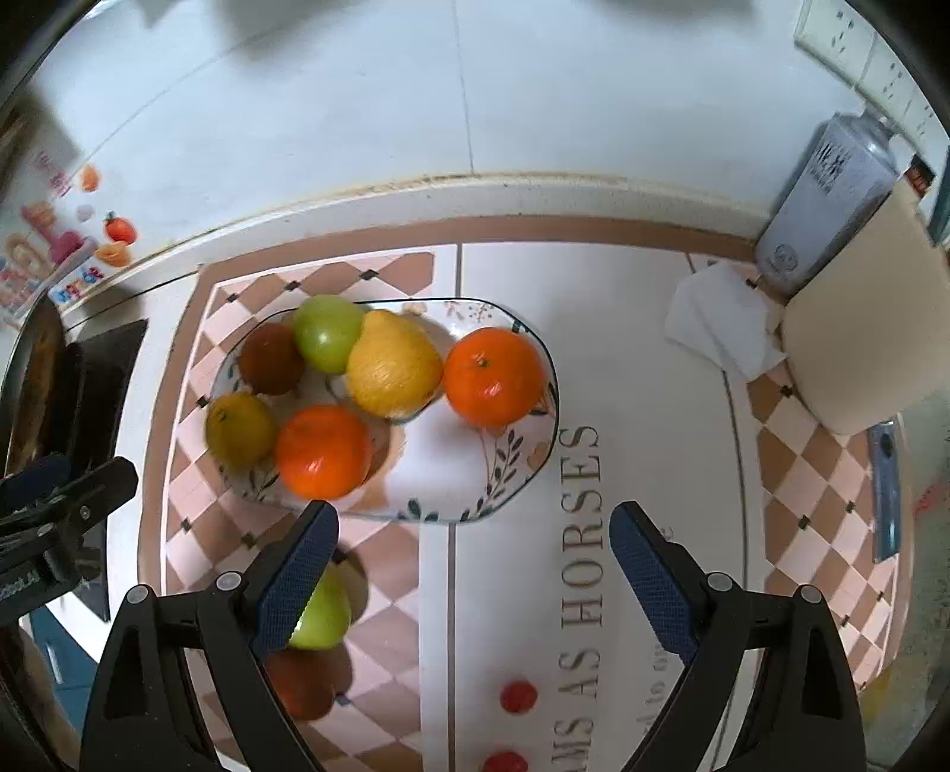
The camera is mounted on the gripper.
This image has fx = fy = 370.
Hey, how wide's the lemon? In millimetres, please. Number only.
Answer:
60
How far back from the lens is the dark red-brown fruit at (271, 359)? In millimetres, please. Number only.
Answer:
234
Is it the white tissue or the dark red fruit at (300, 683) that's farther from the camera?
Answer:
white tissue
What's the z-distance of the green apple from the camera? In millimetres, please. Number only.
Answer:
233
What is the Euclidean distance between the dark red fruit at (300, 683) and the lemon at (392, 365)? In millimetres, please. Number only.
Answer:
217
